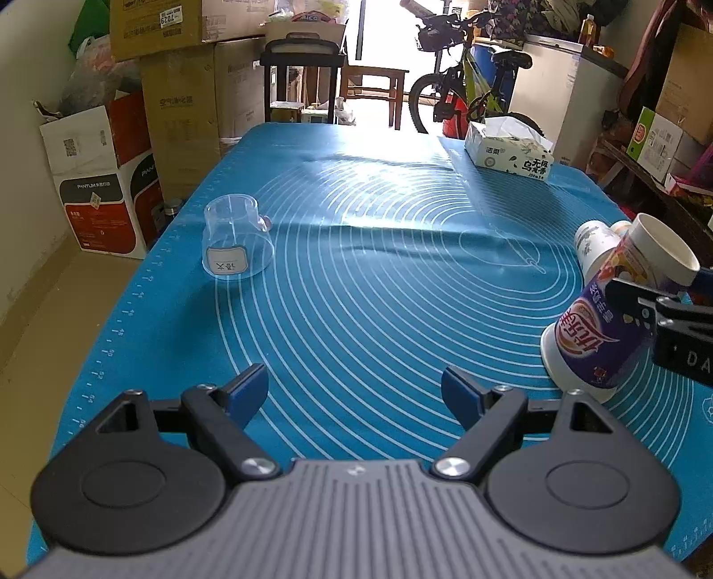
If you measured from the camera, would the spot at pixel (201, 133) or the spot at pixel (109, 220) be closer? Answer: the spot at pixel (201, 133)
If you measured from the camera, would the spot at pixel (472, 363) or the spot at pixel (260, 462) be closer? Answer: the spot at pixel (260, 462)
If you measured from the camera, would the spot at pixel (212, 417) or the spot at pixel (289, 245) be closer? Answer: the spot at pixel (212, 417)
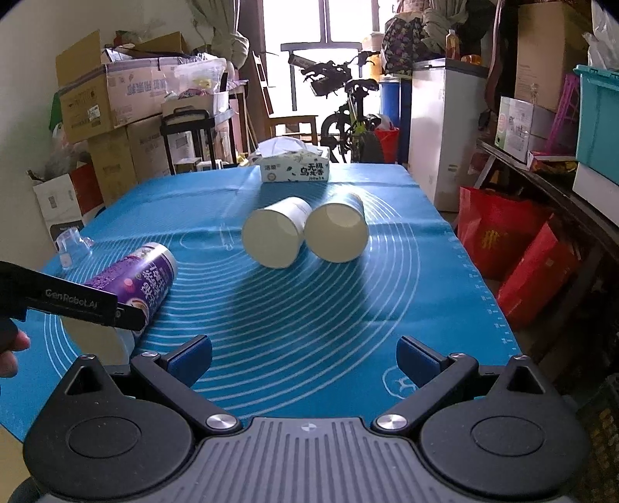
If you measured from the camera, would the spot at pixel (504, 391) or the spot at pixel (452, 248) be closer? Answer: the spot at pixel (504, 391)
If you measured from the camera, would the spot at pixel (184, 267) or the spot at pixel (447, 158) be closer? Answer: the spot at pixel (184, 267)
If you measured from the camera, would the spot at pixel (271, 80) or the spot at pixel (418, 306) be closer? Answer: the spot at pixel (418, 306)
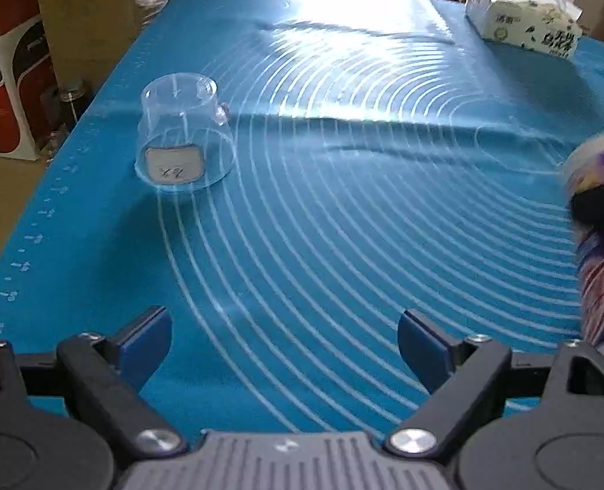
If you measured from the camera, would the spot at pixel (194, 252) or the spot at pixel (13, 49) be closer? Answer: the spot at pixel (194, 252)
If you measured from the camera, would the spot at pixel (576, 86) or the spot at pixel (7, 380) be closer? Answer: the spot at pixel (7, 380)
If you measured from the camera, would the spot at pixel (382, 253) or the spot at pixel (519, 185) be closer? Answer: the spot at pixel (382, 253)
